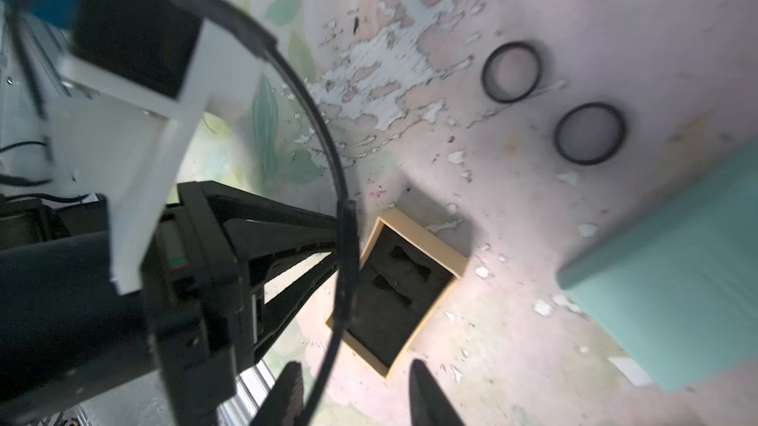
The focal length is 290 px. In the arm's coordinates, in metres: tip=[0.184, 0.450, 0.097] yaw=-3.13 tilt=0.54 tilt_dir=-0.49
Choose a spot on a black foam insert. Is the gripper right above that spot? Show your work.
Black foam insert: pixel (402, 280)
Where the gripper would land: (410, 281)
Error right in the image ≈ -0.005 m
Error up in the image ≈ -0.001 m
Image right, in the arm's axes = (cos(yaw), sin(yaw)) = (cos(-3.13), sin(-3.13)) = (-1.000, -0.012)
Image up, in the arm's axes = (-sin(yaw), cos(yaw)) = (0.012, -1.000)
Move = error right × image right + error up × image up = -0.005 × (-1.000, -0.012) + (-0.001) × (0.012, -1.000) = (0.005, 0.001) m
New position = tip + move = (0.184, 0.450) + (0.005, 0.001) = (0.189, 0.451) m
Distance to move = √(0.005² + 0.001²) = 0.005 m
Lined up (within 0.02 m)? 0.005 < 0.02, so yes
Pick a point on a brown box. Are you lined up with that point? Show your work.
Brown box: pixel (431, 248)
Where the gripper would land: (410, 281)
Error right in the image ≈ 0.009 m
Error up in the image ≈ 0.019 m
Image right, in the arm's axes = (cos(yaw), sin(yaw)) = (cos(-3.13), sin(-3.13)) = (-1.000, -0.012)
Image up, in the arm's axes = (-sin(yaw), cos(yaw)) = (0.012, -1.000)
Move = error right × image right + error up × image up = 0.009 × (-1.000, -0.012) + 0.019 × (0.012, -1.000) = (-0.009, -0.019) m
New position = tip + move = (0.184, 0.450) + (-0.009, -0.019) = (0.175, 0.431) m
Distance to move = √((-0.009)² + (-0.019)²) = 0.021 m
Lined up (within 0.02 m)? 0.021 ≥ 0.02, so no
